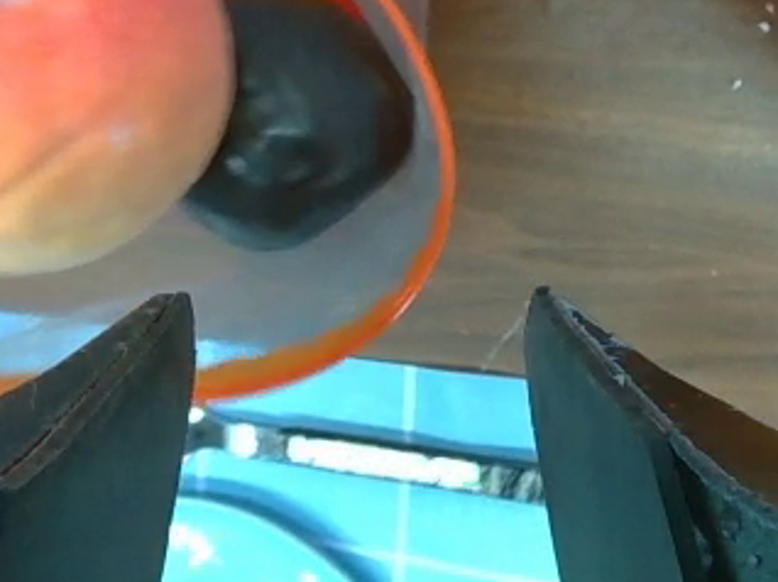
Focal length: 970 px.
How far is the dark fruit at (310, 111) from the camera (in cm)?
21.5
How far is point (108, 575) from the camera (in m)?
0.102
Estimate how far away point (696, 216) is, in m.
0.315
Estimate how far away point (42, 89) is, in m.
0.143
